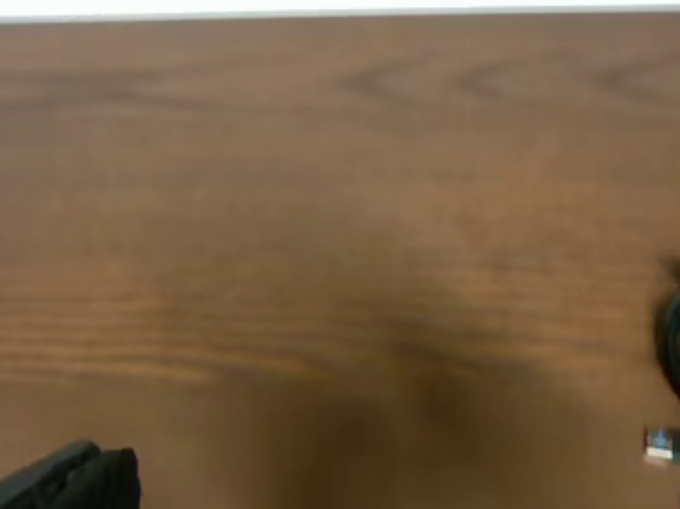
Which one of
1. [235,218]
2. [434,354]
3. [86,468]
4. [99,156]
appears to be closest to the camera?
[86,468]

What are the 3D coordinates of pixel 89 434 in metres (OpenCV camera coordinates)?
(-0.125, 0.091, 0.325)

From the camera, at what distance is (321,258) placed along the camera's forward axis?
0.38m

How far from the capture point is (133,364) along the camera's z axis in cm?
34.8

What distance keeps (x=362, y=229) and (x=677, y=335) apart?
7.60 inches

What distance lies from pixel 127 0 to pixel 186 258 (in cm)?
29.1

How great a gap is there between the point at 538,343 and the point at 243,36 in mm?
362

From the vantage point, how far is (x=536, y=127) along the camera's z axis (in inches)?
17.17

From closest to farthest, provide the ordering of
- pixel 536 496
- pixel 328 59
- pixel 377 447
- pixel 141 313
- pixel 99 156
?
1. pixel 536 496
2. pixel 377 447
3. pixel 141 313
4. pixel 99 156
5. pixel 328 59

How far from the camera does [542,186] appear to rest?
0.40 m

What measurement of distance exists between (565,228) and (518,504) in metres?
0.18

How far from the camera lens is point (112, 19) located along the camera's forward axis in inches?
22.21

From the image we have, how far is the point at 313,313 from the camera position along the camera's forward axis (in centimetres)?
35.7

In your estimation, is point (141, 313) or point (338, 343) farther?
point (141, 313)

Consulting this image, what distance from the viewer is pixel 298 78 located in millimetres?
492

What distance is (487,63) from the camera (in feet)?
1.59

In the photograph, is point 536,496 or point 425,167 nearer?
point 536,496

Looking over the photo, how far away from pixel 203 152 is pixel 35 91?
0.16 metres

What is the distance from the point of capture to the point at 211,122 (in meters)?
0.47

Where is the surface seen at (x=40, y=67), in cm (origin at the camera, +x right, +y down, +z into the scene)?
(-23.9, -15.1, 52.8)

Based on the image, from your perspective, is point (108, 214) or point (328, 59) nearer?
point (108, 214)

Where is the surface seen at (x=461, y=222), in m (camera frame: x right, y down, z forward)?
(0.078, -0.020, 0.387)

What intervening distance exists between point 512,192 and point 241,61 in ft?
0.82
